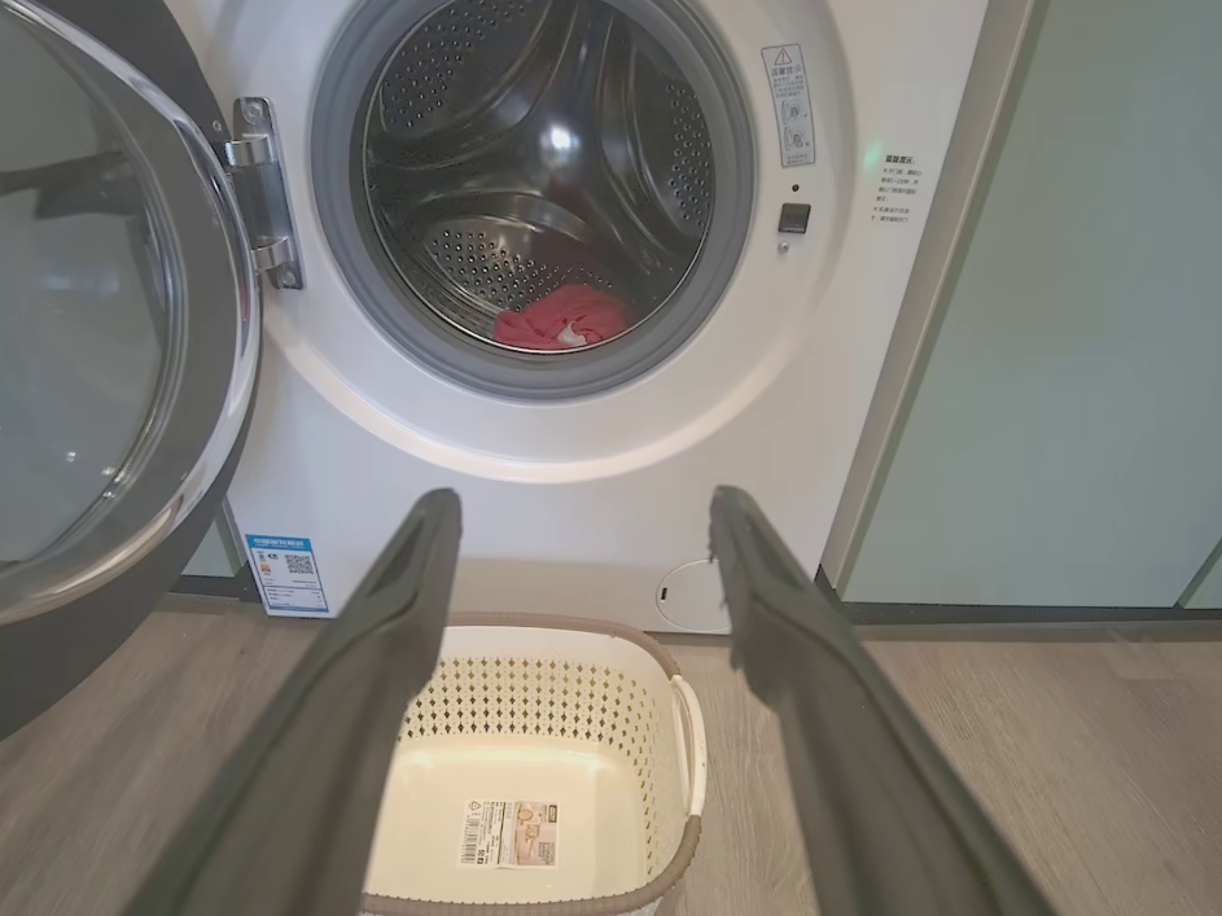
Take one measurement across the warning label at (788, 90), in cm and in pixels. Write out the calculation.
Actual size ≈ 8.1 cm
Endpoints: (780, 45), (802, 165)
Size in pixels = sqrt((802 - 780)^2 + (165 - 45)^2) = 122 px
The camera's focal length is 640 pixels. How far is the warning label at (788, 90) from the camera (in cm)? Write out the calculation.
Depth = focal length * actual size / size in pixels = 640 * 8.1 / 122 = 42.5 cm
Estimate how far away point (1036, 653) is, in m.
0.753
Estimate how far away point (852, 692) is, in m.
0.066
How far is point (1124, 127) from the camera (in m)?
0.443
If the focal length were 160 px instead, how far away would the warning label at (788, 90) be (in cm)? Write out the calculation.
Depth = focal length * actual size / size in pixels = 160 * 8.1 / 122 = 10.6 cm
